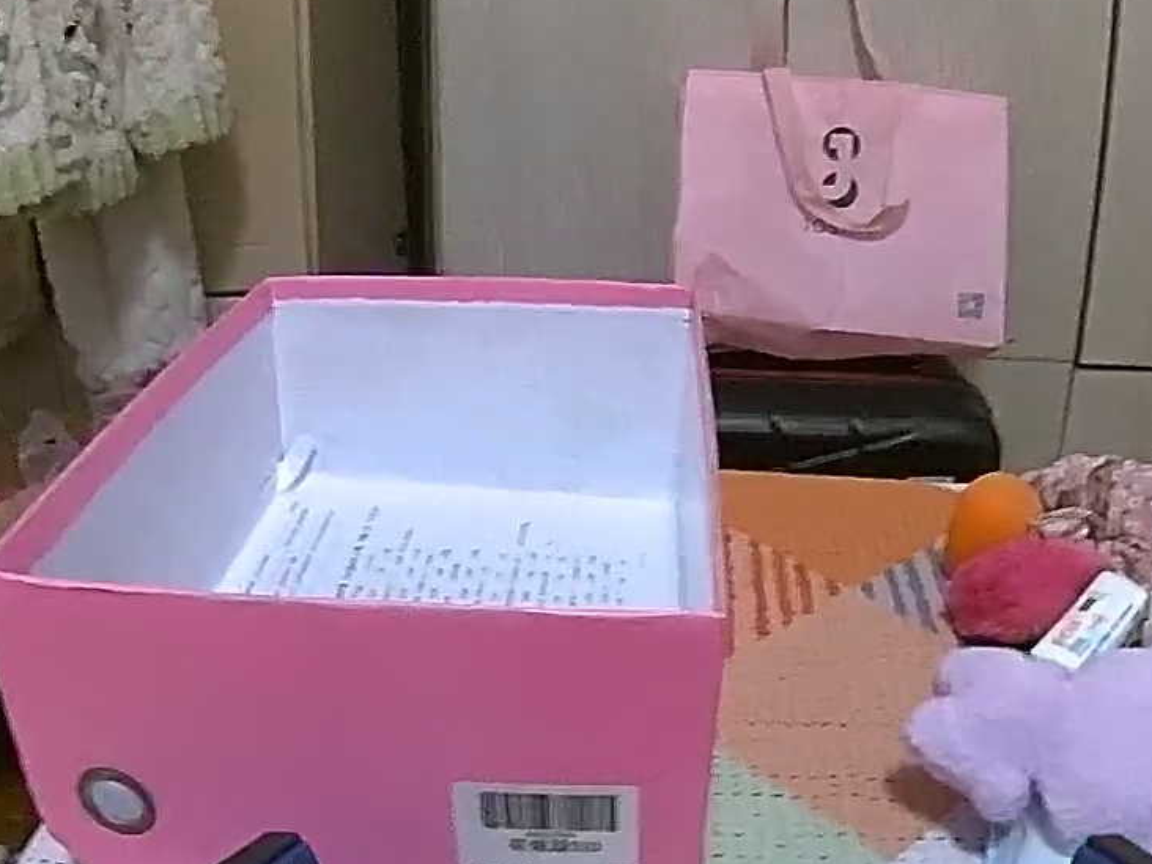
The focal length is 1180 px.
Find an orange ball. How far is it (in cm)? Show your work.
Location: (993, 515)
Edges: (945, 536), (1033, 491)
Size in pixels = √((1033 - 945)² + (536 - 491)²) = 99 px
Physical size ≈ 4.4 cm
Depth = focal length · physical size / size in pixels = 1180 · 4.4 / 99 = 52.4 cm
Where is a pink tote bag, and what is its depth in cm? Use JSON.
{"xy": [839, 217], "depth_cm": 103.7}
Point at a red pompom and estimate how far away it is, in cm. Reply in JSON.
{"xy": [1008, 592], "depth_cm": 44.5}
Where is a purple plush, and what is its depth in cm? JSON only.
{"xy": [1100, 737], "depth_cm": 33.1}
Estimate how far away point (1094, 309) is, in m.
1.213
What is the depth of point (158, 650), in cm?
27.5
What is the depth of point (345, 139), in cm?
125.6
